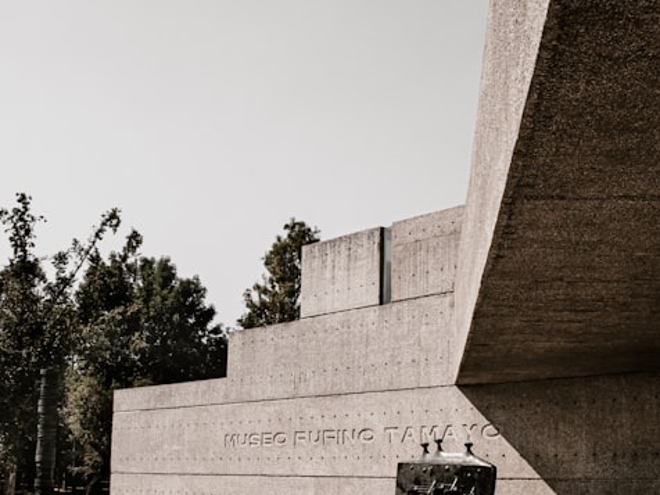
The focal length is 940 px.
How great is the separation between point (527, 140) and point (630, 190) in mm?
1307

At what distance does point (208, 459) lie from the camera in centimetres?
2622

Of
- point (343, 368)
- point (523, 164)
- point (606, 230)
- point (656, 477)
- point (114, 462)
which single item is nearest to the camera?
point (523, 164)

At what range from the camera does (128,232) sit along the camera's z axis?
2016 inches

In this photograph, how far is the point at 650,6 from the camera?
370 centimetres

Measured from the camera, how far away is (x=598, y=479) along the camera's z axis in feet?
56.9

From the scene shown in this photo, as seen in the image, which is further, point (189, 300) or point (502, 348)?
point (189, 300)

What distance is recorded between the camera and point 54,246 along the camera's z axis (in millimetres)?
28300

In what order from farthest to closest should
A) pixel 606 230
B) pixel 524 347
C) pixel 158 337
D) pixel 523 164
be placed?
pixel 158 337, pixel 524 347, pixel 606 230, pixel 523 164

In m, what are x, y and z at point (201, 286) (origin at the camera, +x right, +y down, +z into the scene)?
(-7.06, 2.19, 51.95)

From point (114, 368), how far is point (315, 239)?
12564mm

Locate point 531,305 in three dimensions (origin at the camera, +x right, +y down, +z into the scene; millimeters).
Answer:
(2229, 648, 10298)

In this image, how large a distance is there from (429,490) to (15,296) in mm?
16571

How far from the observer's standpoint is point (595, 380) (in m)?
17.7

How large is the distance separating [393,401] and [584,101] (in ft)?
55.9

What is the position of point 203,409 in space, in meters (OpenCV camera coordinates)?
(-3.66, 4.69, 26.86)

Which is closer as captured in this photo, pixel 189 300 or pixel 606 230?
pixel 606 230

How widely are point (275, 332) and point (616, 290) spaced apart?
53.3 feet

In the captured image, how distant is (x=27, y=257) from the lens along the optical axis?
28.2m

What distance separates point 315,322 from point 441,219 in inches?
183

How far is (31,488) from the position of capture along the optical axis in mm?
44445

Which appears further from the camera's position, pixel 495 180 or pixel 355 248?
pixel 355 248

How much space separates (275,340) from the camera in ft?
81.9
